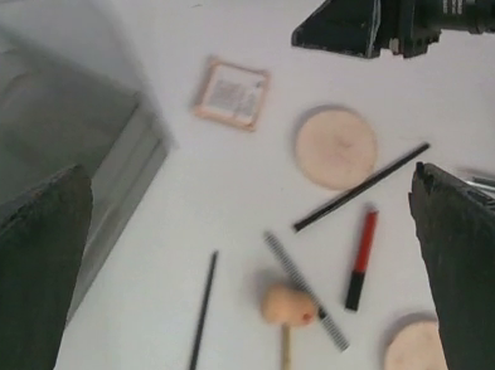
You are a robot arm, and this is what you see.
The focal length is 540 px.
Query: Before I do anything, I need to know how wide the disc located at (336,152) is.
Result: Approx. 88 millimeters
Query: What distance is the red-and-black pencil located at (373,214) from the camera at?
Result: Approx. 563 millimeters
